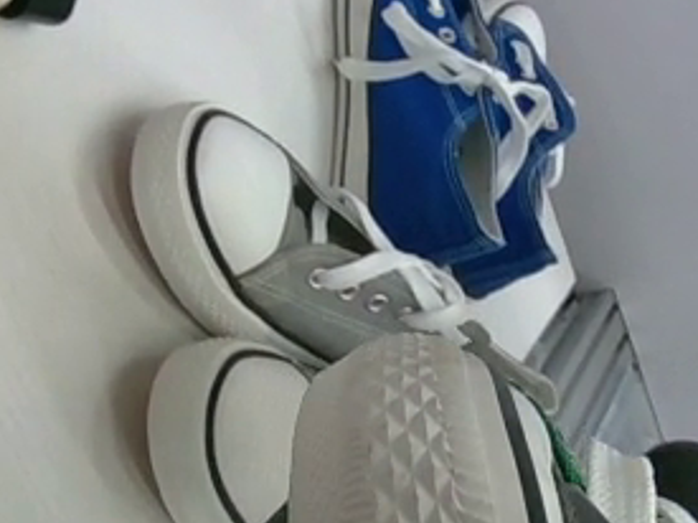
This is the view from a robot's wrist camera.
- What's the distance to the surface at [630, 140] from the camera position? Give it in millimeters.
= 791
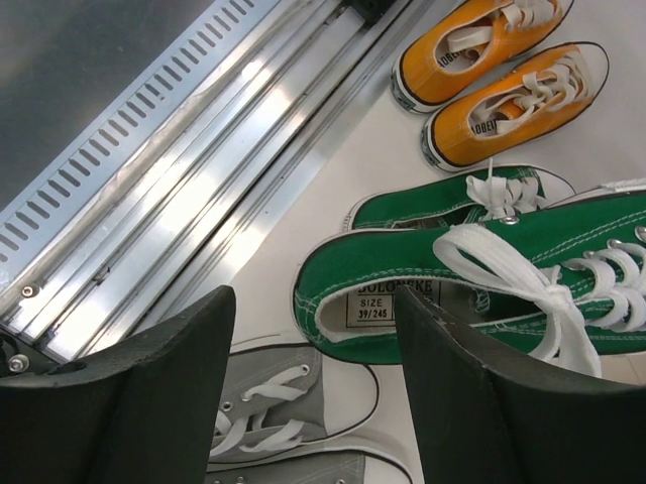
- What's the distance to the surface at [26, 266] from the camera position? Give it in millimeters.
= 299
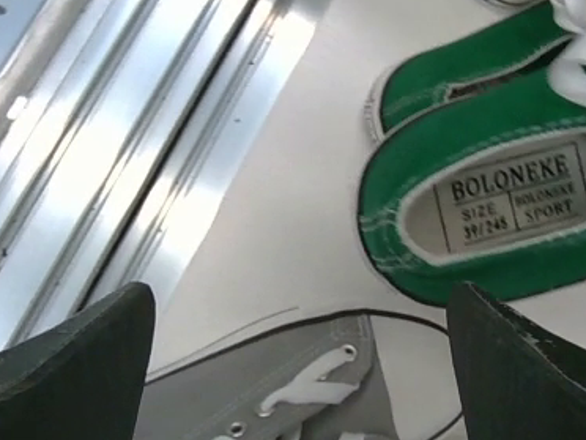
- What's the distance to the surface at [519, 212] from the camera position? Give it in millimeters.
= 181
